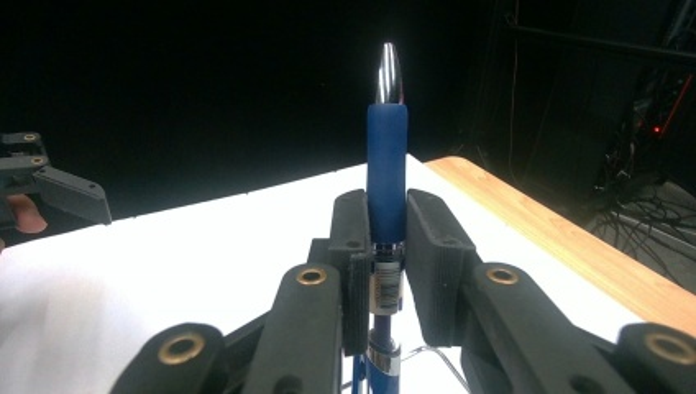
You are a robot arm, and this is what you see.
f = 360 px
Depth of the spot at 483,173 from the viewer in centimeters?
55.0
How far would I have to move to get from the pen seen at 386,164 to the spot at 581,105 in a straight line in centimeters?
155.6
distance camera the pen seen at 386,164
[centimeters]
8.7
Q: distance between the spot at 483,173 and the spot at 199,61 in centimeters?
59.1
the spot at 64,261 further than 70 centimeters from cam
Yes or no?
No.
